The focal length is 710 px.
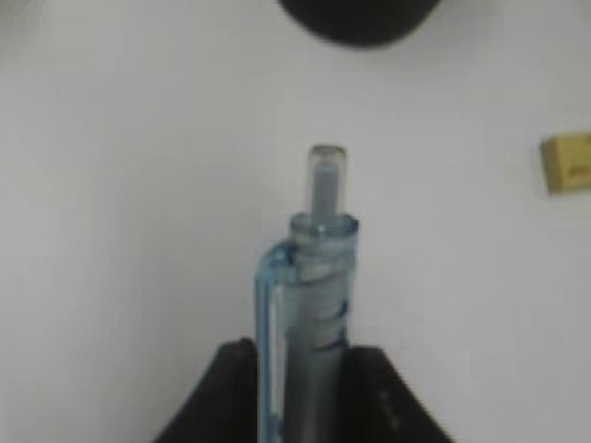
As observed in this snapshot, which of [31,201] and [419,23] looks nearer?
[31,201]

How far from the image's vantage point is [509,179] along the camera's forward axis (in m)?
0.29

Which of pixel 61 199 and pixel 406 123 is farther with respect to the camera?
pixel 406 123

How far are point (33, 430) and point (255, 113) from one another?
0.13 m

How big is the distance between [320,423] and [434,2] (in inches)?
7.62

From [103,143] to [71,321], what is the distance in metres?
0.06

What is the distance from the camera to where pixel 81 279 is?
24.4 centimetres

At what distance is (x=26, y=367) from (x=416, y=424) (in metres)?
0.18

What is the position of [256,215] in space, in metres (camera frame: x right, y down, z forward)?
(-0.014, -0.002, 0.262)

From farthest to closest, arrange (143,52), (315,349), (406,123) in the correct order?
(406,123), (143,52), (315,349)

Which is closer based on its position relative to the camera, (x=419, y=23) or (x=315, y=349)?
(x=315, y=349)

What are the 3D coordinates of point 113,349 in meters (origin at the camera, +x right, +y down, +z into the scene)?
(-0.062, 0.044, 0.242)

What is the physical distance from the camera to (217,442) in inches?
3.42

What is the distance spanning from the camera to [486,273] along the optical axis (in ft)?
0.92

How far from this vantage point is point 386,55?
28.6 centimetres

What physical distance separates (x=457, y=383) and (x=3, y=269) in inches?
6.60

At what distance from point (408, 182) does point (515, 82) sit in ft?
0.22

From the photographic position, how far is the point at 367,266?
0.883ft

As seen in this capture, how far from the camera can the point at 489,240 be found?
0.28 meters

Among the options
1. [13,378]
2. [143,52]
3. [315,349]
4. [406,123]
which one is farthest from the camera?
[406,123]

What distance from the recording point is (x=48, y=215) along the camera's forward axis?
0.24 m

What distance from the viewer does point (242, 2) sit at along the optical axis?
0.901ft

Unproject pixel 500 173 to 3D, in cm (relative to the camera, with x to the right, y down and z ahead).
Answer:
(8.3, -1.9, 28.9)
